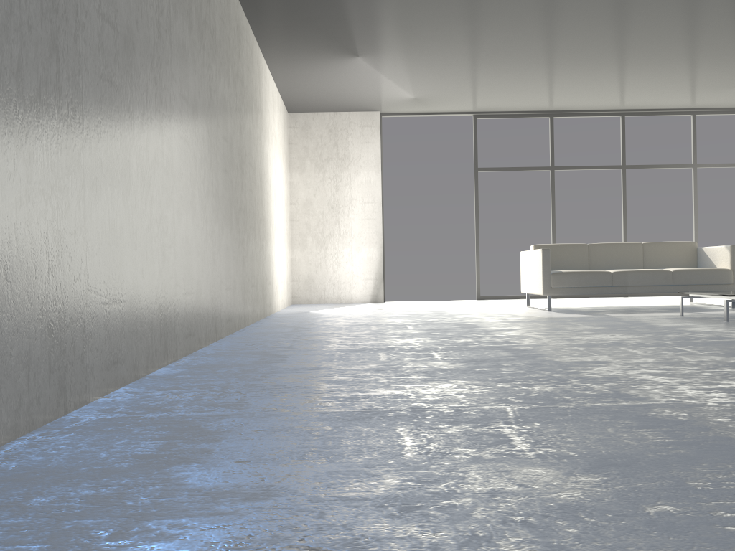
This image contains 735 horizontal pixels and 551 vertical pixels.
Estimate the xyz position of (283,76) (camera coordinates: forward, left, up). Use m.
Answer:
(6.75, 0.89, 2.11)

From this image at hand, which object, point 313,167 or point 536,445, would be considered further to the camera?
point 313,167

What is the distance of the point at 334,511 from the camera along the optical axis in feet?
3.52

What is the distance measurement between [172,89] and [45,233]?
1.48m

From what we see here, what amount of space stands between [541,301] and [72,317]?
21.6 feet

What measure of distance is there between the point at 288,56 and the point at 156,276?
13.2 feet

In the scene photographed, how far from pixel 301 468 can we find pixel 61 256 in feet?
3.42

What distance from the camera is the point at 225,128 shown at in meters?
4.25

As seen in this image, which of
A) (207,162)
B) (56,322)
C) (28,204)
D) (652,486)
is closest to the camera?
(652,486)

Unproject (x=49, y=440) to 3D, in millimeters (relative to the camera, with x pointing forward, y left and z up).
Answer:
(1582, 791, -409)

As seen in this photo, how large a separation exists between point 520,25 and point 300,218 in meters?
3.84

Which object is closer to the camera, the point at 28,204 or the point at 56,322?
the point at 28,204

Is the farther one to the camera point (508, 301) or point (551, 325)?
point (508, 301)

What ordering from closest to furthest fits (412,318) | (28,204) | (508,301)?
(28,204)
(412,318)
(508,301)

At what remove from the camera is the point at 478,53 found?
20.2 ft

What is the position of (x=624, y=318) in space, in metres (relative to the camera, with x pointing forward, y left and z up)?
(5.01, -2.02, -0.34)

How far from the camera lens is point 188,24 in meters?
3.36

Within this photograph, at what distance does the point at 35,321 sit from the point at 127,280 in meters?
0.69

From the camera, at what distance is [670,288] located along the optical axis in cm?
598

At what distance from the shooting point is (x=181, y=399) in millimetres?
2073

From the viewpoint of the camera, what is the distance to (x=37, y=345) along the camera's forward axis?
171 cm

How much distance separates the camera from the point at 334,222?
8304 millimetres

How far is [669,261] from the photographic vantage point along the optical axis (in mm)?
6574
